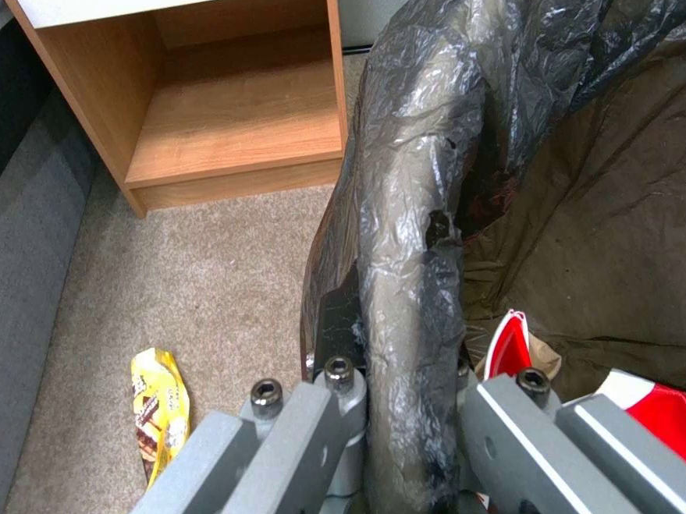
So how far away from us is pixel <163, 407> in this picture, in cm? 49.1
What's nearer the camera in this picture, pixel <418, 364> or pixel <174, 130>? pixel <418, 364>
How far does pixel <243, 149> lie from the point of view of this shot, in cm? 66.7
